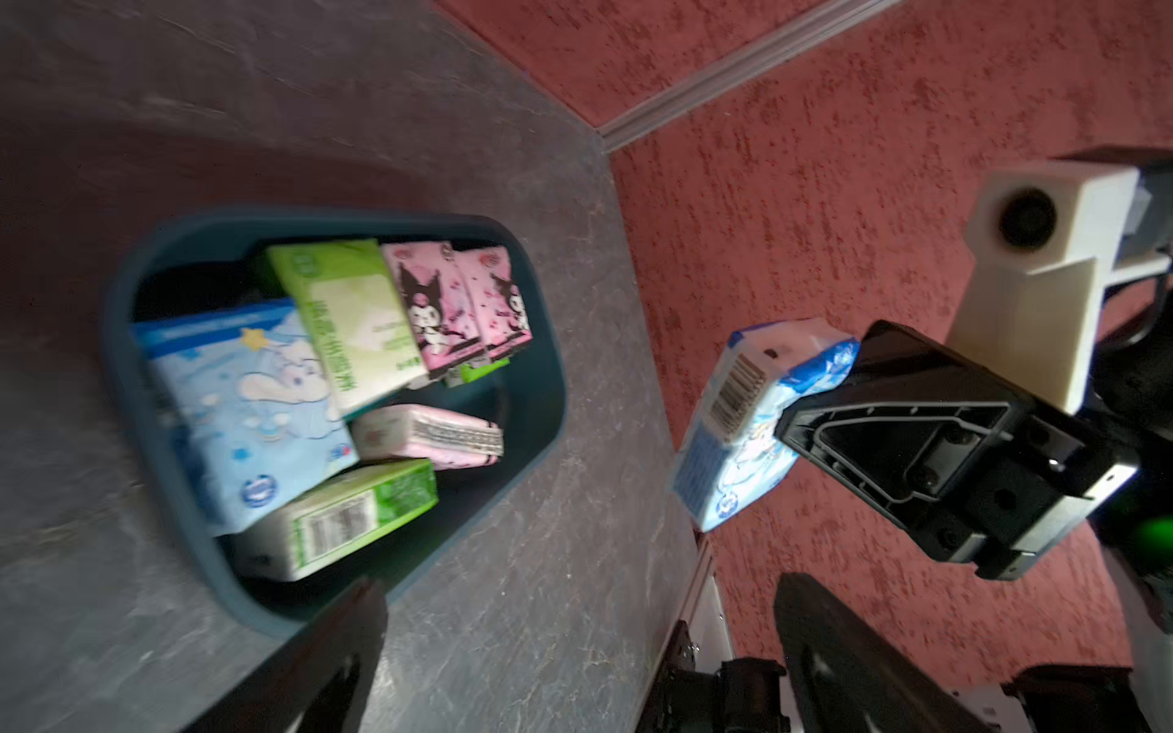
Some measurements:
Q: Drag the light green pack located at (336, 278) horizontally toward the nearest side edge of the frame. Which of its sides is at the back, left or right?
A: right
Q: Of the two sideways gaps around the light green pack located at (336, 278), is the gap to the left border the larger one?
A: no
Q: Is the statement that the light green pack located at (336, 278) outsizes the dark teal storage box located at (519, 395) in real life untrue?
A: yes
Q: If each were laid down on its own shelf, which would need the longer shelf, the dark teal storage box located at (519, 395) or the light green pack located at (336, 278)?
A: the dark teal storage box
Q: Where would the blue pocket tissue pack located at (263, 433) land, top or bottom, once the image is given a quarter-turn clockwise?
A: top
